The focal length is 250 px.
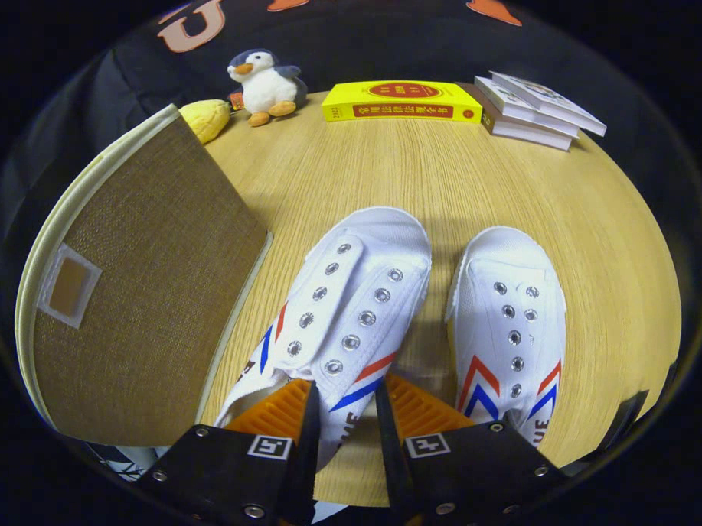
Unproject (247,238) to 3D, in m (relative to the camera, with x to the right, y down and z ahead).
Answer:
(-0.094, -0.026, 0.215)

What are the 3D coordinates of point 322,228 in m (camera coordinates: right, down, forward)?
(-0.028, -0.038, 0.243)

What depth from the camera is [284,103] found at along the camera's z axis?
0.388 m

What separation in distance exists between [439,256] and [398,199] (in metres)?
0.087

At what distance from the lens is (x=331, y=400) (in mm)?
107

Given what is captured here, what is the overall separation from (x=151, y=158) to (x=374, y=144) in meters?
0.288

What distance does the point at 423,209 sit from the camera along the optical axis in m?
0.238

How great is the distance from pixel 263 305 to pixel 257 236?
0.076 m

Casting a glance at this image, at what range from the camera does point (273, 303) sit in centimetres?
20.9

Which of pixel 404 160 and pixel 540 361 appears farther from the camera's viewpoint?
pixel 404 160

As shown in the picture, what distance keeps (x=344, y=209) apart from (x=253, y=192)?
135mm

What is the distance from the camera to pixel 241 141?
40.2cm

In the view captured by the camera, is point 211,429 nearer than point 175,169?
Yes

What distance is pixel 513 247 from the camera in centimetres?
14.7

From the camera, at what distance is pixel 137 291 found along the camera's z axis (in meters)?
0.110

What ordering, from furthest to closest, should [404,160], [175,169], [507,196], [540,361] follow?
1. [404,160]
2. [507,196]
3. [175,169]
4. [540,361]

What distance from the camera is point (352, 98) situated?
0.347 m

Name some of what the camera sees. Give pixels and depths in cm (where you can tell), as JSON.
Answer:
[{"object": "yellow book", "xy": [402, 102], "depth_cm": 32.1}, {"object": "wooden table", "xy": [430, 179], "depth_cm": 26.1}, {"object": "penguin toy", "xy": [266, 83]}, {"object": "storage box", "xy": [139, 293], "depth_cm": 11.1}]
